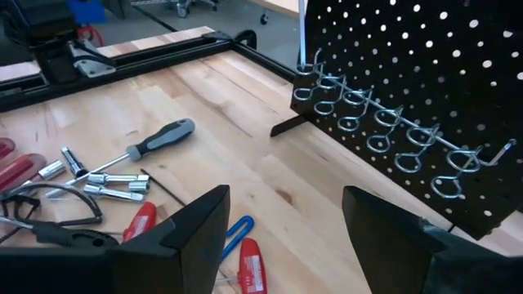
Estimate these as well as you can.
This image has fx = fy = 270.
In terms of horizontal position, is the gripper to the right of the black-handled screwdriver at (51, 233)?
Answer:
Yes
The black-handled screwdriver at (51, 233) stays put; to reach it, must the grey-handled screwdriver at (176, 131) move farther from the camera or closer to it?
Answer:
Closer
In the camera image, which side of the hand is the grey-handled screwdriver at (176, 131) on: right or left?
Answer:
Left
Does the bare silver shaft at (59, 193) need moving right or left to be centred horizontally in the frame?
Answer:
Right
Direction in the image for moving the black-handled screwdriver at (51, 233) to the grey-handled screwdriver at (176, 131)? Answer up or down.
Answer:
Up
